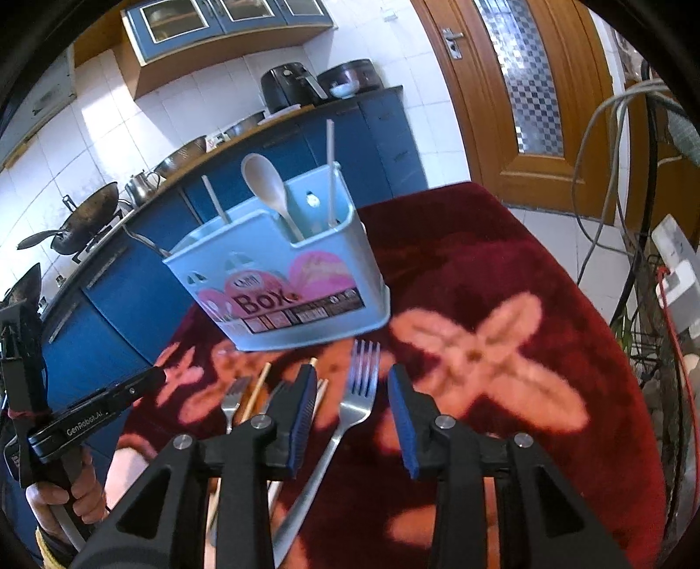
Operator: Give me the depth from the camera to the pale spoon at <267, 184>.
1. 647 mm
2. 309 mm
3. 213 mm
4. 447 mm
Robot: 3
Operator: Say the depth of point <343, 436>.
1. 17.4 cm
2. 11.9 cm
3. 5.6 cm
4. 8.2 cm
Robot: 1
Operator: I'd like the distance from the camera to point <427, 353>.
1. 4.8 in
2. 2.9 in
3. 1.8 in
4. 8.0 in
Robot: 4
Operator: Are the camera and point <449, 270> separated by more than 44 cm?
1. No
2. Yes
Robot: 1
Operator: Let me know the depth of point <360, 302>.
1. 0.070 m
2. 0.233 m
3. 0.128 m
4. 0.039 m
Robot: 2
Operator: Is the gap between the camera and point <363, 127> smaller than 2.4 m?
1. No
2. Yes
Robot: 2
